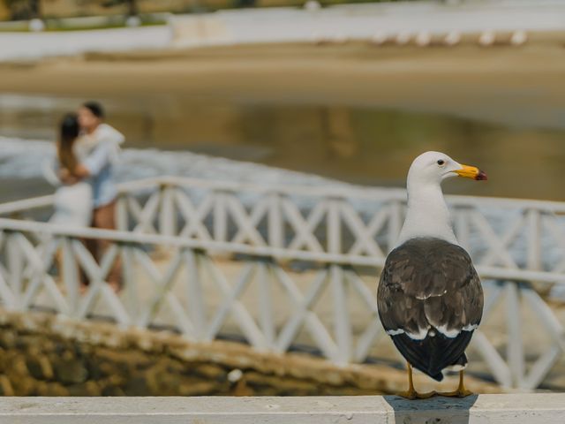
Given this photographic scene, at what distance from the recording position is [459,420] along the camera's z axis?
5168 mm

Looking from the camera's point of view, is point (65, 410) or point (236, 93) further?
point (236, 93)

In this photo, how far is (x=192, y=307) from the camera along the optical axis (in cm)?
1442

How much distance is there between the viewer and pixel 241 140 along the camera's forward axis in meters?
44.3

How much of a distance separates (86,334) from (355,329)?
249 cm

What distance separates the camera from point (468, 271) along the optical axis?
6.14 m

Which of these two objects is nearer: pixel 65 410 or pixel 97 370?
pixel 65 410

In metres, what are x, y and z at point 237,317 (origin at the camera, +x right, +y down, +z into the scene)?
(-0.38, 0.89, 13.89)

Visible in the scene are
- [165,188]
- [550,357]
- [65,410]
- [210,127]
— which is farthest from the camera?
[210,127]

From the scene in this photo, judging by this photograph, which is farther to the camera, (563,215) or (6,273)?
(563,215)

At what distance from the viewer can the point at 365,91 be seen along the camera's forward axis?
61460 millimetres

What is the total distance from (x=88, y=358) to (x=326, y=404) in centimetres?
963

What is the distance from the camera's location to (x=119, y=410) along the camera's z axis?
5.15 m

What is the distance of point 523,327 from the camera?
1416cm

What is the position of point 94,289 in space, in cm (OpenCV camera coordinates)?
(-169, 70, 1484)

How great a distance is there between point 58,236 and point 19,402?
32.4 feet

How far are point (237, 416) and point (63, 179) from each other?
431 inches

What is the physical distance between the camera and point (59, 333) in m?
15.2

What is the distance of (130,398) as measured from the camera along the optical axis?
537 cm

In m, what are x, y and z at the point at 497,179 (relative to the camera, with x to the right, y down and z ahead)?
(4.18, -0.63, 32.07)

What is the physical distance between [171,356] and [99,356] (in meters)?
0.72

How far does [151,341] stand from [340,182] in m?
18.6

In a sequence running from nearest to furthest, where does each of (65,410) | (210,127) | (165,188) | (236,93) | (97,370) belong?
(65,410), (97,370), (165,188), (210,127), (236,93)
